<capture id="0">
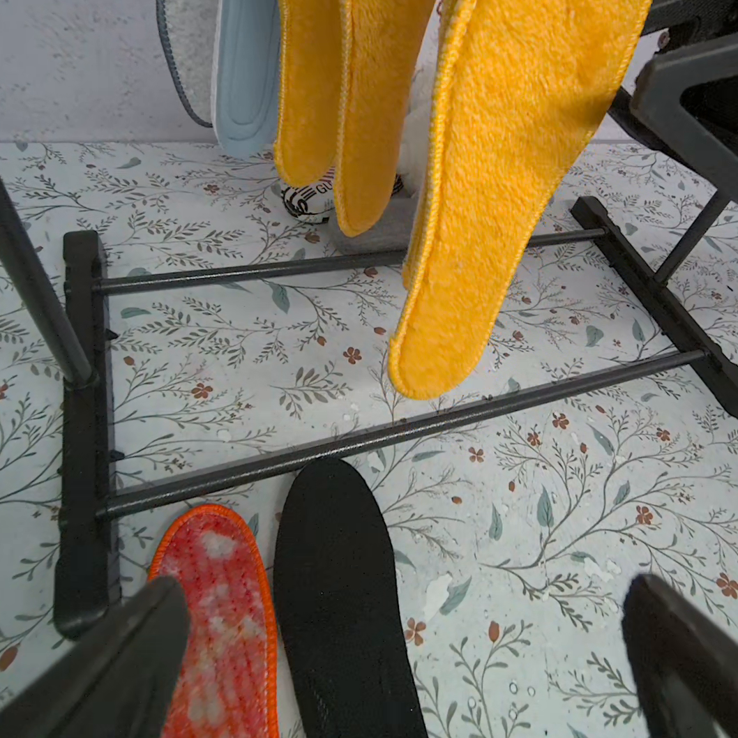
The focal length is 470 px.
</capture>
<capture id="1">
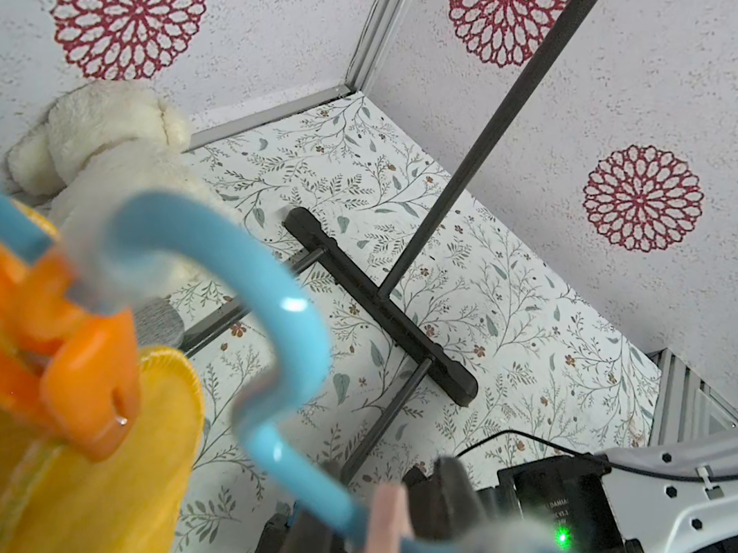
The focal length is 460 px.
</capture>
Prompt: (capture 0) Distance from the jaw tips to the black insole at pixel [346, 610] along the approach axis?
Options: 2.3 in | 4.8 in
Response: 4.8 in

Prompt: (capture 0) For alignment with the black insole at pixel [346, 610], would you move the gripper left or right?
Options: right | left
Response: left

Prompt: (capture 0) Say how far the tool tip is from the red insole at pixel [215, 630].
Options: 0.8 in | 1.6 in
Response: 1.6 in

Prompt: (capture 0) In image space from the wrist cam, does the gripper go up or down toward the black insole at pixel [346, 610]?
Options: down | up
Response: down

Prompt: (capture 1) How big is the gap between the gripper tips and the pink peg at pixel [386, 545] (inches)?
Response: 1.0 in

